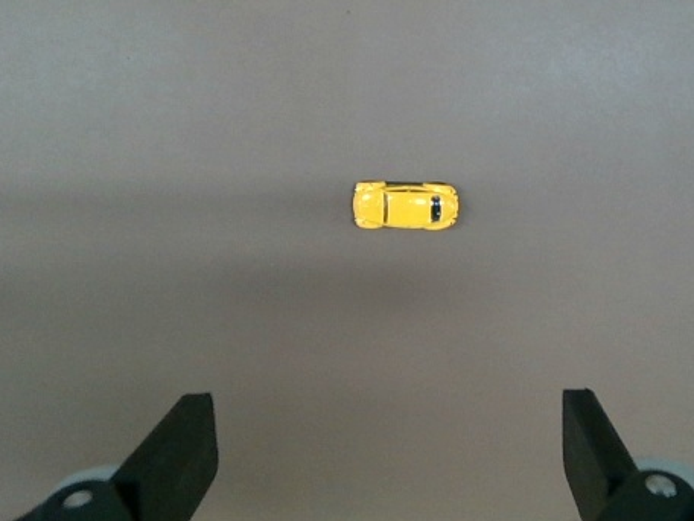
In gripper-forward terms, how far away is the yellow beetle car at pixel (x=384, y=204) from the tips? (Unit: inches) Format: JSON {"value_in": 16.1}
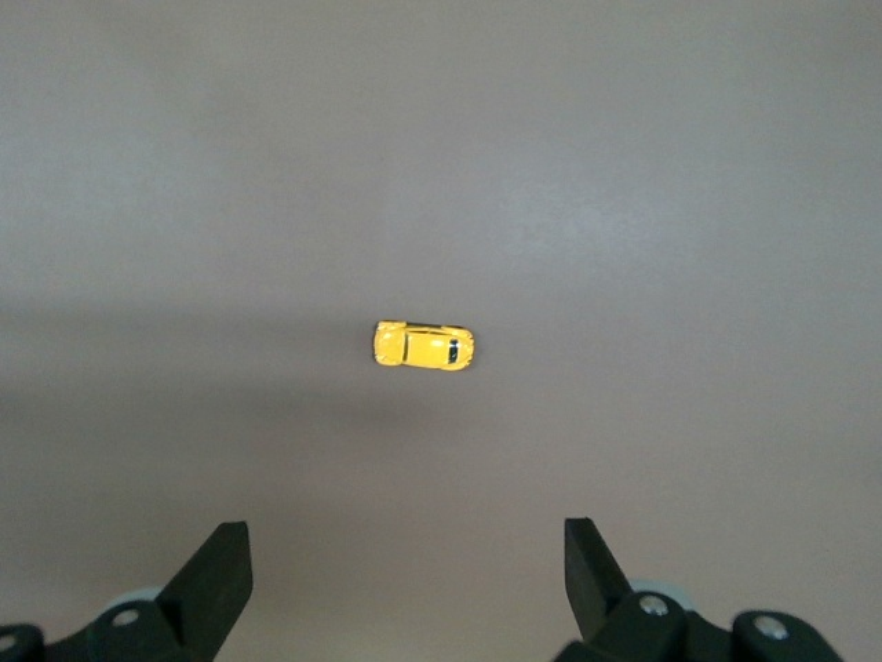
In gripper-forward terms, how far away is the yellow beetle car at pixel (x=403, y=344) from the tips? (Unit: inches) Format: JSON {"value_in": 15.2}
